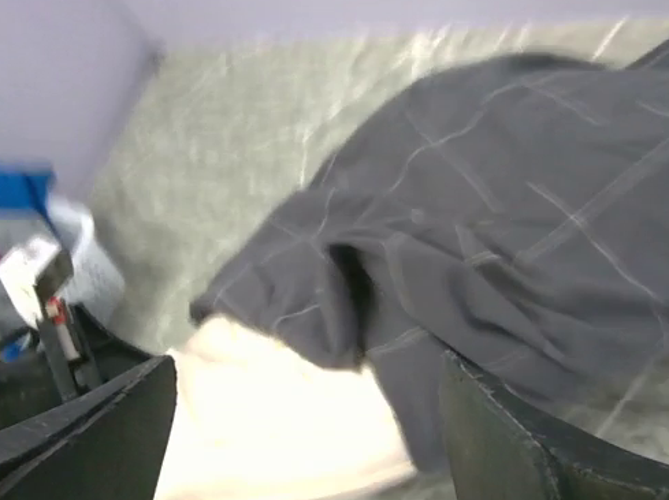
(1) If the camera pans steadily, which direction, left or right, makes the pillowcase at <532, 226> drop out of view soonest?
Solution: left
(2) Measuring x from the photo's centre, increasing to the right, is the pillowcase at <532, 226>'s horizontal error positive or negative?
Solution: positive
